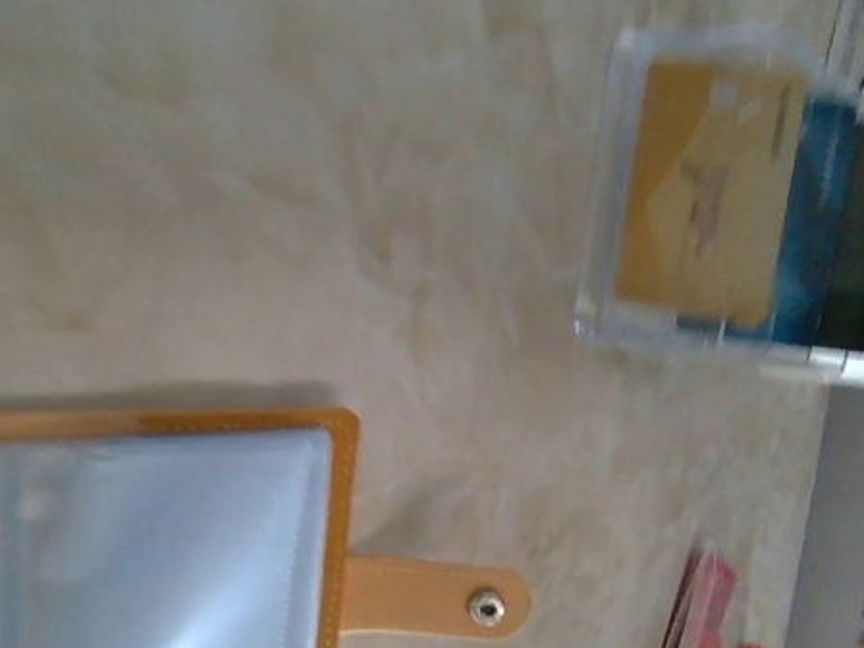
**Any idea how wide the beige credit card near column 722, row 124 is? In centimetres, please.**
5.4

